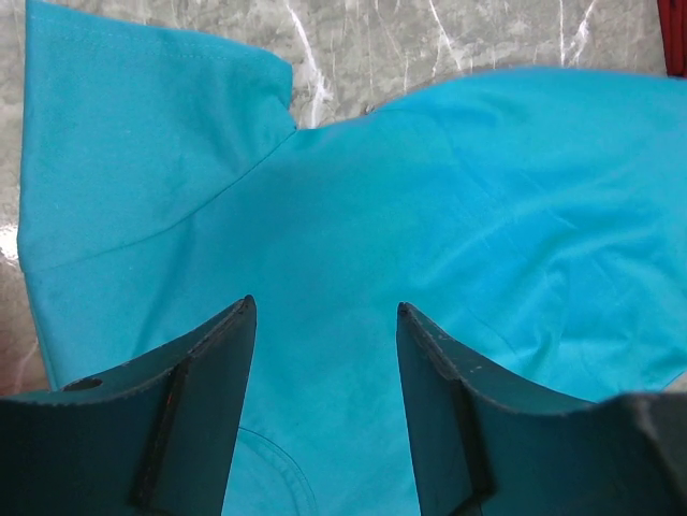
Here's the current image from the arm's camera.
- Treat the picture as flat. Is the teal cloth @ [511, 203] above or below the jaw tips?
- above
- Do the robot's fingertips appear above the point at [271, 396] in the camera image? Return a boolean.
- true
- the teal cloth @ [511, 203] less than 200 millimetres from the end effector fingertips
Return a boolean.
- false
